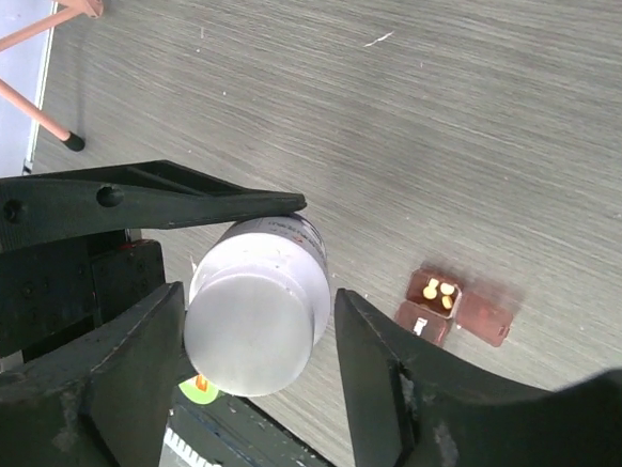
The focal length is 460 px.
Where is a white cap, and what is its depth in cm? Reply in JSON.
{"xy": [250, 321], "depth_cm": 13.4}
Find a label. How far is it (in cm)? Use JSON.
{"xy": [289, 228], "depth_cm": 17.6}
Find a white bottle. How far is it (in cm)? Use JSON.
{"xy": [260, 289], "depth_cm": 13.2}
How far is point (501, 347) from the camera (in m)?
0.357
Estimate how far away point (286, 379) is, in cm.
13.7
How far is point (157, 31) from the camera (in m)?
0.497
